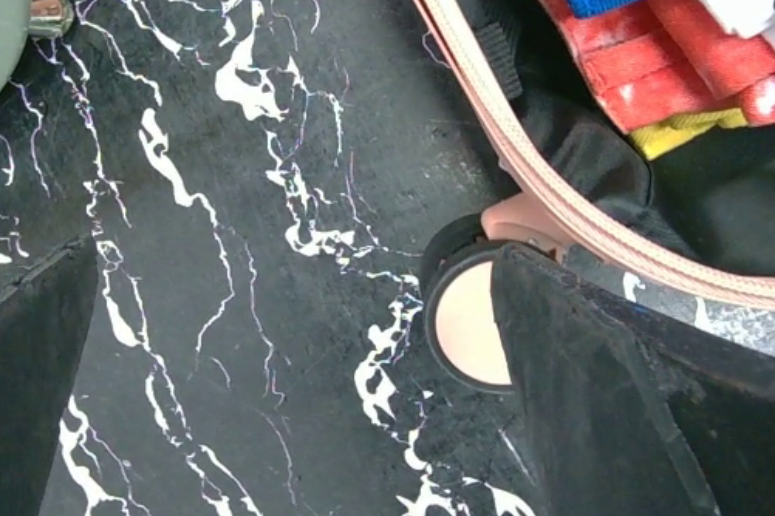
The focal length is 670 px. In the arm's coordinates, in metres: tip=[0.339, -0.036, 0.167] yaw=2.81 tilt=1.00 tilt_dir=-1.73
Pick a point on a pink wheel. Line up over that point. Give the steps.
Pink wheel: at (463, 322)
Spot straight below the gripper: (381, 249)
Error right in the image ≈ 0.036 m
Error up in the image ≈ -0.025 m
Image right, in the arm's axes = (cos(yaw), sin(yaw)) = (cos(2.81), sin(2.81)) = (-0.946, 0.326)
Image up, in the arm's axes = (-sin(yaw), cos(yaw)) = (-0.326, -0.946)
Move = error right × image right + error up × image up = 0.036 × (-0.946, 0.326) + (-0.025) × (-0.326, -0.946) = (-0.026, 0.035) m
New position = tip + move = (0.339, -0.036) + (-0.026, 0.035) = (0.313, -0.001) m
Distance to move = √((-0.026)² + 0.035²) = 0.044 m
Lined up before moving (within 0.02 m)? 0.044 ≥ 0.02, so no
